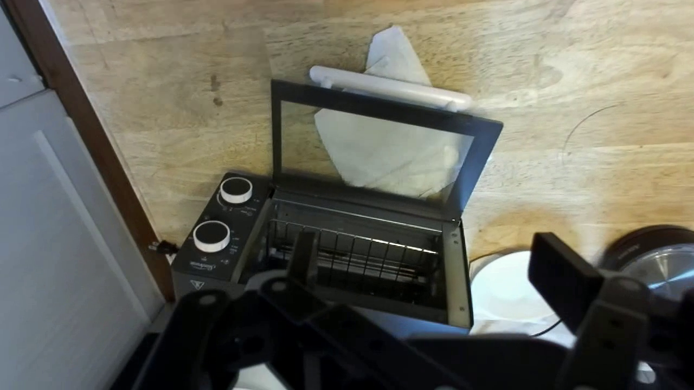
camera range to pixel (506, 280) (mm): 660
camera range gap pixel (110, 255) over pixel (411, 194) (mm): 1235
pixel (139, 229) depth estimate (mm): 1914
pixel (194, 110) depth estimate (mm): 570
